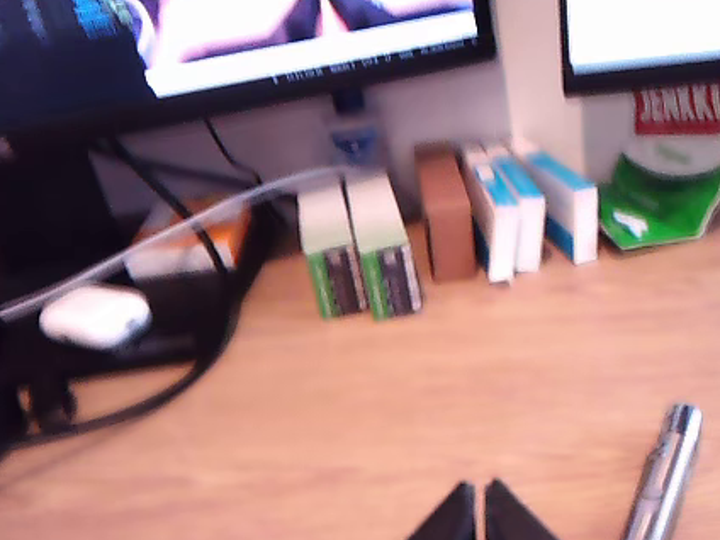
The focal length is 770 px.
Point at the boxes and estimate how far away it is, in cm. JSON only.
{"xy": [459, 226], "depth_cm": 49.4}
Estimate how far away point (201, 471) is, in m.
0.37
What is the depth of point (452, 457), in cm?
35.4
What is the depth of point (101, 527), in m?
0.34
